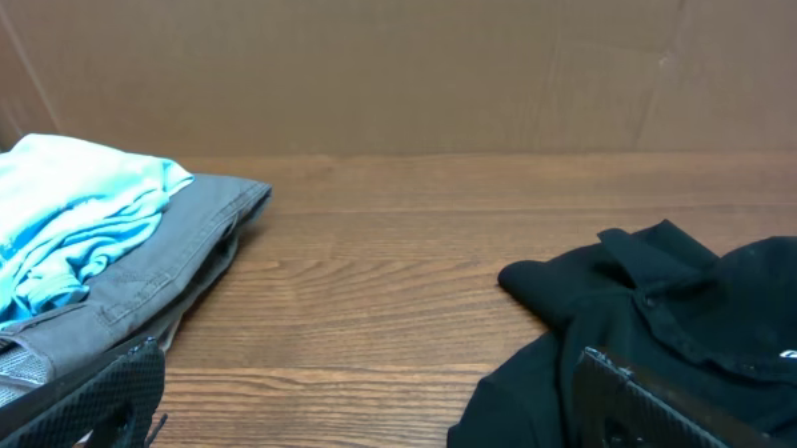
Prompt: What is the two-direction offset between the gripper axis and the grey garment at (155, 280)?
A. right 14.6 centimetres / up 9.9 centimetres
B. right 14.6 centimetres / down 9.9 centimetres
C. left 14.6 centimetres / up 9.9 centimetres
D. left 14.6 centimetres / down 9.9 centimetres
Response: D

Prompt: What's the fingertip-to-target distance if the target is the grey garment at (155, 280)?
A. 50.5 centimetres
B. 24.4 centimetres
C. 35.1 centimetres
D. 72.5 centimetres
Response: B

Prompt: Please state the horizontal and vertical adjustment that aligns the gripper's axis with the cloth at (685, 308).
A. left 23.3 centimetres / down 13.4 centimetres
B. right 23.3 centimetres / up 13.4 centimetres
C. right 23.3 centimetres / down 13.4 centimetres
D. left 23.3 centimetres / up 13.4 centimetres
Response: C

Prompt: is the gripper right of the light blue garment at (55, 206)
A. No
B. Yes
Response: B

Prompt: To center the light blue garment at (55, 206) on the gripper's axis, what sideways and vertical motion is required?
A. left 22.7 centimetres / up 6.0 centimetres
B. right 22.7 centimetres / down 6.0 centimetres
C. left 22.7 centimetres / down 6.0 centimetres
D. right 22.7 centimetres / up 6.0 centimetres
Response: C

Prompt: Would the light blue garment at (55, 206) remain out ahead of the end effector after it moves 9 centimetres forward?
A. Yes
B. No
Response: A

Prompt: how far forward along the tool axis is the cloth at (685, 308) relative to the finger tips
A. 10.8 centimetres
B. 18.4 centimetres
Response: B

